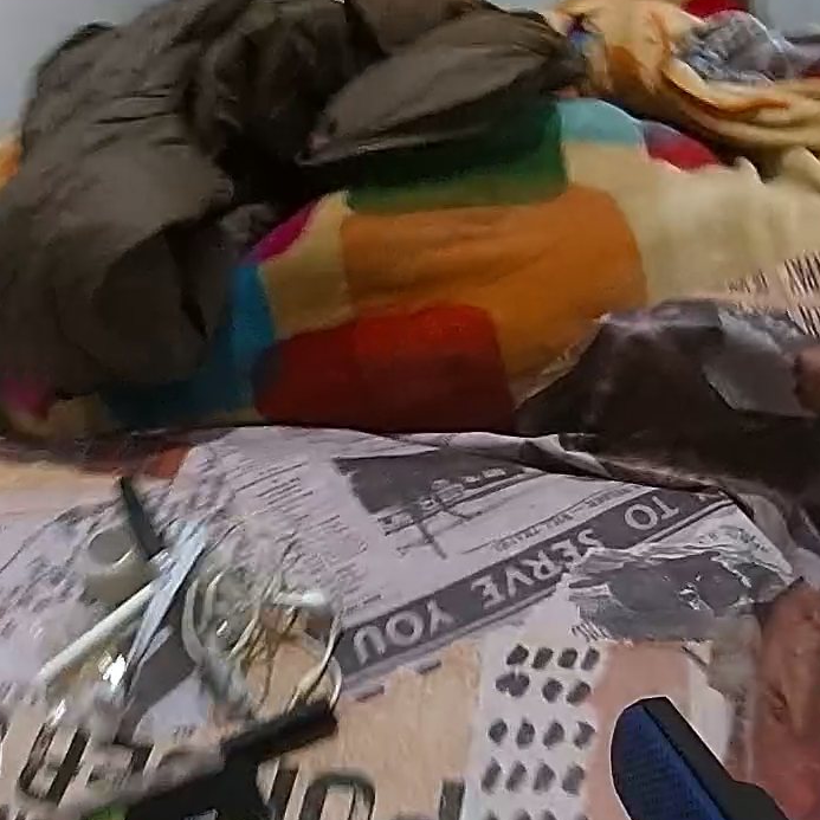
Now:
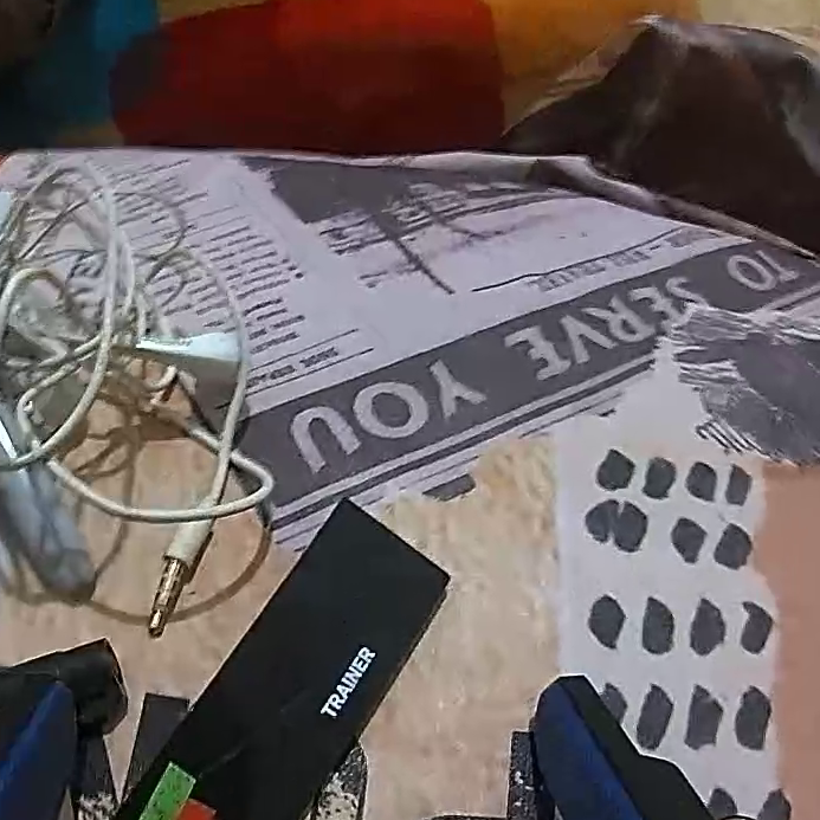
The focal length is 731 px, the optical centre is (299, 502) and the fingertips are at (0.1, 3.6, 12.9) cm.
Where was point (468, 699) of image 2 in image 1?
[424, 764]
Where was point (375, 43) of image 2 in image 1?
[418, 355]
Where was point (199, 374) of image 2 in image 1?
[308, 613]
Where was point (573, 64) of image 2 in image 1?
[552, 360]
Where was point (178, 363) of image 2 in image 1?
[297, 608]
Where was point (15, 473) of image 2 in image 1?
[216, 661]
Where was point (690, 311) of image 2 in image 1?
[588, 553]
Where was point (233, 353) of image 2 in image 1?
[326, 601]
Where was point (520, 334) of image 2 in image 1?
[479, 581]
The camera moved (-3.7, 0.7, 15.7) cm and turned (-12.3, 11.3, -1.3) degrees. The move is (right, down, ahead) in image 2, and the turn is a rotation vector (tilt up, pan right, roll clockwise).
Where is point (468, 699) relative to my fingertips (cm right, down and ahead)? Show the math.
Same point in image 1: (424, 764)
Lens distortion: small
With the camera's turn undone = (424, 764) rotated by (12.3, -11.3, 1.3) degrees = (272, 596)
Shift in x = 272 - 468 = -196 px
Pixels from centre = 272 - 299 = -27 px
Depth = (focal length * move right - pixels from centre * move ahead) / shift = (731 * (-3.7) - (-27) * 15.7) / (-196) = (-2704.7 - (-423.9)) / (-196) = -2280.8 / (-196) = 11.6 cm
Right of the camera: about 2.8 cm
Down from the camera: about 3.3 cm
From the fingertips = (right, down, depth) - fingertips = (2.8, 3.3, 11.6) - (0.1, 3.6, 12.9) = (2.7, -0.3, -1.3) cm
Between the fingers? maybe
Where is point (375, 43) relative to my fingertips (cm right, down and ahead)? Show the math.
Same point in image 1: (418, 355)
Lens distortion: too large to triangulate
Estimated depth: about 25.2 cm
Right of the camera: about 3.1 cm
Down from the camera: about -18.6 cm
From the fingertips = (right, down, depth) - fingertips = (3.1, -18.6, 25.2) - (0.1, 3.6, 12.9) = (3.0, -22.2, 12.3) cm
Between the fingers? no
